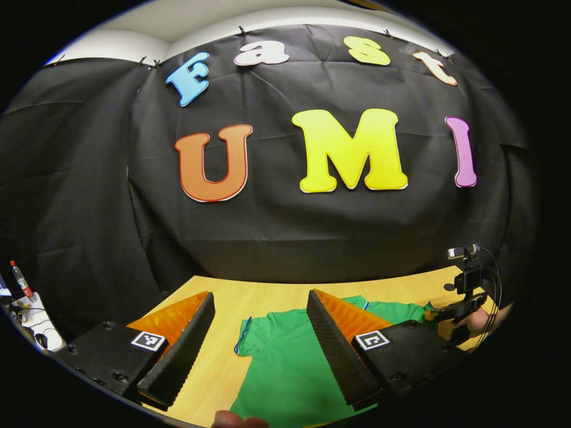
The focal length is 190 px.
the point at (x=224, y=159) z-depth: 61.2 cm.
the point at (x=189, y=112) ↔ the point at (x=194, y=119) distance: 6.2 cm.
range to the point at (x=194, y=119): 62.1 cm.
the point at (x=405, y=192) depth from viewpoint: 51.6 cm.
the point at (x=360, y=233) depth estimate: 56.5 cm.
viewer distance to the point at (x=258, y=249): 62.5 cm.
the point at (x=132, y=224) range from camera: 58.4 cm.
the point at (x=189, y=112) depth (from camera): 62.0 cm.
